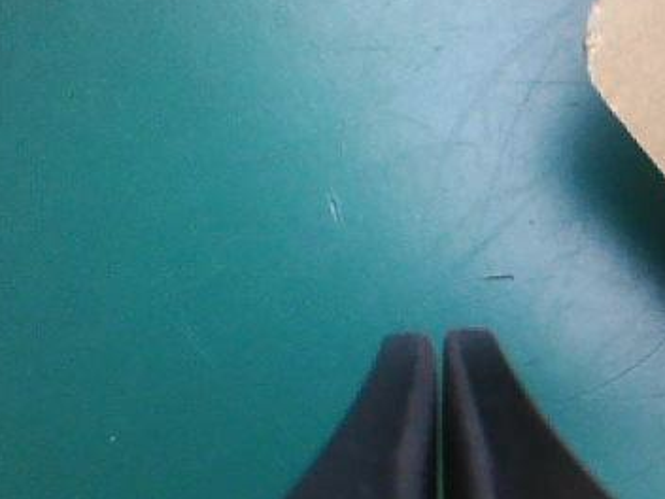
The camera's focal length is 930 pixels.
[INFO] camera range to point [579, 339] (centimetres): 25.9
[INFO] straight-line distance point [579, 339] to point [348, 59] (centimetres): 10.5
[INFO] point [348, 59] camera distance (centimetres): 27.4
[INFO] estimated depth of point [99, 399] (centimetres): 28.2
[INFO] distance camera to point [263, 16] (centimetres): 27.9
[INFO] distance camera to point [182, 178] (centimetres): 28.1
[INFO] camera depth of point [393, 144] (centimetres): 27.0
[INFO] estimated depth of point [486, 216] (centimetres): 26.5
